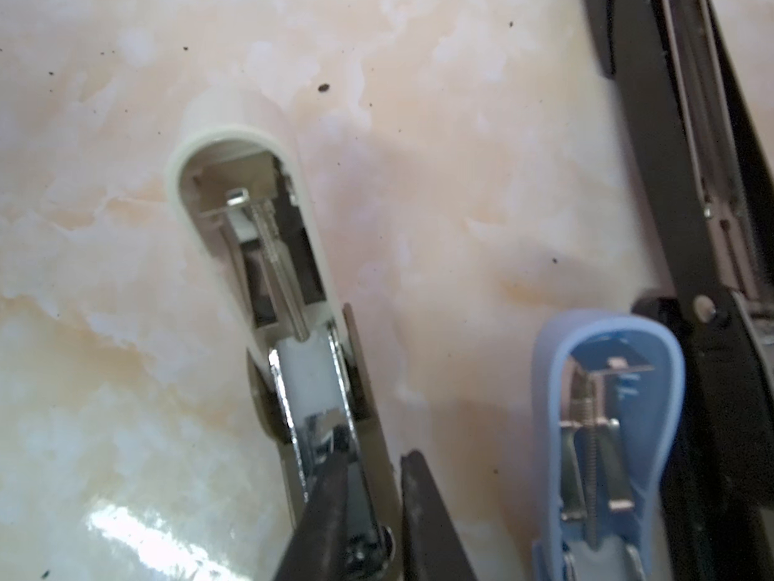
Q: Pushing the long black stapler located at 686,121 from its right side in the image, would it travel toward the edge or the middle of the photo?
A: the middle
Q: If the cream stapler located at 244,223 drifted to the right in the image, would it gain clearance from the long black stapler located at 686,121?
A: no
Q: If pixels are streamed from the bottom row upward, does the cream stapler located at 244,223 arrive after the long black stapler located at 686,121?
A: no
